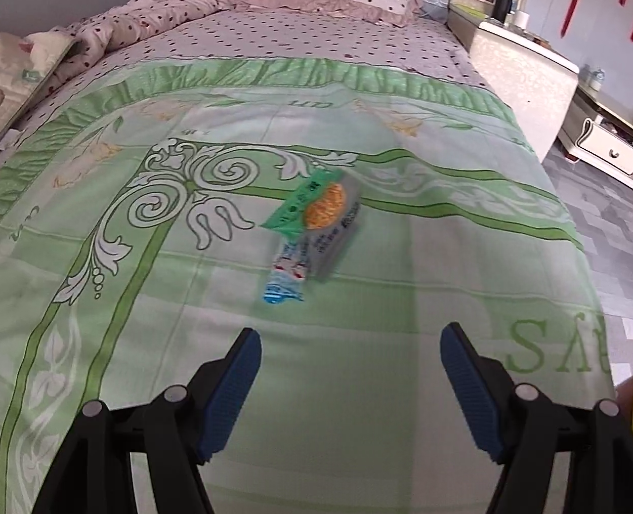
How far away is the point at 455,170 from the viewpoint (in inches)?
13.17

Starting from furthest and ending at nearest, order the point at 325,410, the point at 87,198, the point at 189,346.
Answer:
1. the point at 87,198
2. the point at 189,346
3. the point at 325,410

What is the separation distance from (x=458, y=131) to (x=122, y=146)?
49.0 centimetres

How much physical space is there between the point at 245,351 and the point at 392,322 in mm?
144

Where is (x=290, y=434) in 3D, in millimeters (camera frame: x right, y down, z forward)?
(-19, 111, 172)

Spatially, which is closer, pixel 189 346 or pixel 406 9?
pixel 189 346

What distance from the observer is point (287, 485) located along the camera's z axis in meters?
0.151

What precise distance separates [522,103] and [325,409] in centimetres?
121.0

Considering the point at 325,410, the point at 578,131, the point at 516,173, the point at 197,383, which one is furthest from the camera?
the point at 578,131

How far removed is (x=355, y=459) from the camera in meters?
0.162

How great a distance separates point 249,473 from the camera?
15.5 centimetres

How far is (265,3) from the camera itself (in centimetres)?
106.7

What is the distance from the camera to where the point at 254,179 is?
0.320m

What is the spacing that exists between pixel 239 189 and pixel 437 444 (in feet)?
0.940

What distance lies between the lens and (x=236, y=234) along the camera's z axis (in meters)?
0.272

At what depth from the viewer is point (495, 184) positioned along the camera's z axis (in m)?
0.321

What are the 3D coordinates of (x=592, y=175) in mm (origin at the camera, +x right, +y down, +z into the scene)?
(1745, -526, 1347)

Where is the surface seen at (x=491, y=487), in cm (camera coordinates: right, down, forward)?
(11.0, 15.5, 13.9)

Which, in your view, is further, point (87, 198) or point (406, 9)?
point (406, 9)

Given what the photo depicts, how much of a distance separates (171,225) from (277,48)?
25.83 inches

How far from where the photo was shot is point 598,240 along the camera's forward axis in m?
0.975

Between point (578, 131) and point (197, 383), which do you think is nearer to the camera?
point (197, 383)

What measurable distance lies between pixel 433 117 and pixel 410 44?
60.0 centimetres
